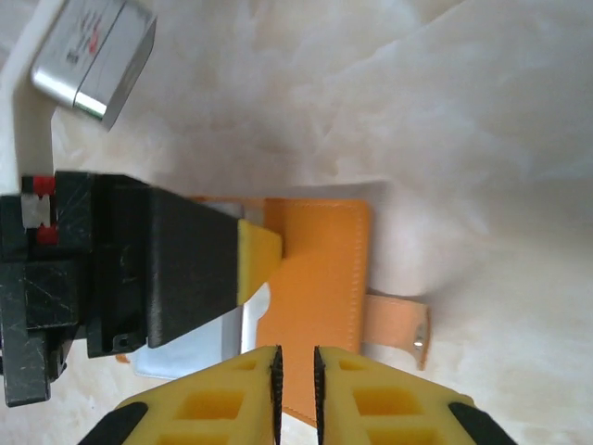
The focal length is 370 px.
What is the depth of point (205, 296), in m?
0.139
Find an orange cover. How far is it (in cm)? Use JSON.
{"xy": [318, 286], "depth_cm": 17.2}
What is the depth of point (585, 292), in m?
0.128
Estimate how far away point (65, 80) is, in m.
0.115
